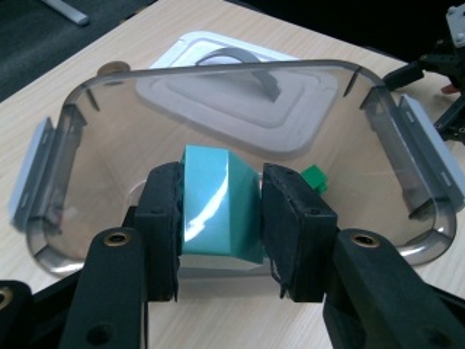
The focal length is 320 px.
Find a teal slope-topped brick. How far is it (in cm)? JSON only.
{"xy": [221, 179], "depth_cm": 9.6}
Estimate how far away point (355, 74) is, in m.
0.243
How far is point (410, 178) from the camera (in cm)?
19.3
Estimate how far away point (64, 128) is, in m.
0.227
